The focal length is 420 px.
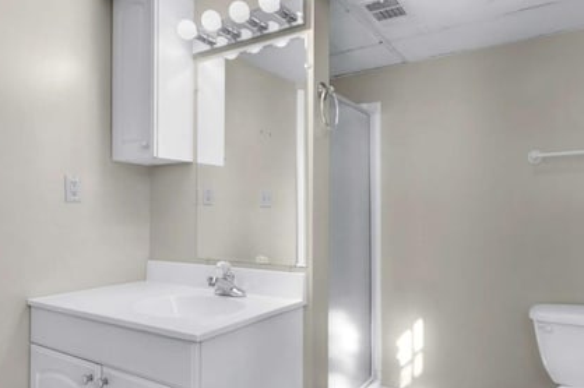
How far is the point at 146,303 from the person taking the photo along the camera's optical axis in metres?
1.71

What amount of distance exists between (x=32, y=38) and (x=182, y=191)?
33.9 inches

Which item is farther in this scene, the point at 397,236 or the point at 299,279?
the point at 397,236

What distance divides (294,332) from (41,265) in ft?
3.56

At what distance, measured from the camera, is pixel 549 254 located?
203cm

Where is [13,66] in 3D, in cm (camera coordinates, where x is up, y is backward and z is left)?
(49, -173, 108)

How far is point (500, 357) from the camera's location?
214 cm

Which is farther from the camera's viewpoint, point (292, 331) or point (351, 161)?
point (351, 161)

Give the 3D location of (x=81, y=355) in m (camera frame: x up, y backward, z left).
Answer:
(-0.59, -1.53, 0.76)

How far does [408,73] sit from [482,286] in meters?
1.32

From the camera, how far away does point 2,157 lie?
5.53ft

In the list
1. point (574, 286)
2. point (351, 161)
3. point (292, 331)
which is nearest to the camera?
point (292, 331)

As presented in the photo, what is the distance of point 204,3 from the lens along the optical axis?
6.82 ft

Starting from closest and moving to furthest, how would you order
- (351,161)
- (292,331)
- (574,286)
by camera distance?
(292,331)
(574,286)
(351,161)

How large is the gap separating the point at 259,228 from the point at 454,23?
1357 millimetres

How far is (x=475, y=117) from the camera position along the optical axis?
2290 mm

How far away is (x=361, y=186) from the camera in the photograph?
2.52 meters

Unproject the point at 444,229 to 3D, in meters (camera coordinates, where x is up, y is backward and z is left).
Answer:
(-0.21, -2.35, -0.89)

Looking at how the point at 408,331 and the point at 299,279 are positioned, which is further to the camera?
the point at 408,331

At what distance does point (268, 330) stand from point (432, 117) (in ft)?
5.30

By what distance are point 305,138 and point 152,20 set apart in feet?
2.85

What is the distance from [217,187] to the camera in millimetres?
2034

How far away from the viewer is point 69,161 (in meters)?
1.89
